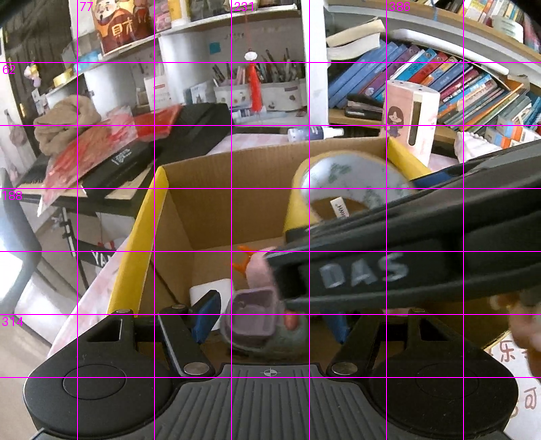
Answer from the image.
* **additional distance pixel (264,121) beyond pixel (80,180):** 137 mm.
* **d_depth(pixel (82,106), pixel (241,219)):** 352 mm.
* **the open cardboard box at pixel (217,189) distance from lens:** 241 mm.
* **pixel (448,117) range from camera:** 452 mm.
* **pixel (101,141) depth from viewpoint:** 523 mm.
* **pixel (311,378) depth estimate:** 56 mm.
